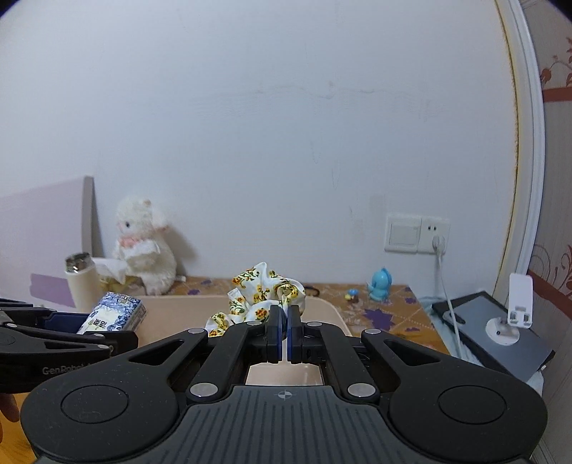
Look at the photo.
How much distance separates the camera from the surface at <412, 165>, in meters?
0.528 meters
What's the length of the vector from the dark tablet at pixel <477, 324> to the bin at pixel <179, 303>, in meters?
0.606 meters
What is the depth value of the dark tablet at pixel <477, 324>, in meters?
0.479 meters
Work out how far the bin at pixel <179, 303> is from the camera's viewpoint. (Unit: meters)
0.333 meters
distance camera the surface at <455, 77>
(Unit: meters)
0.436 meters
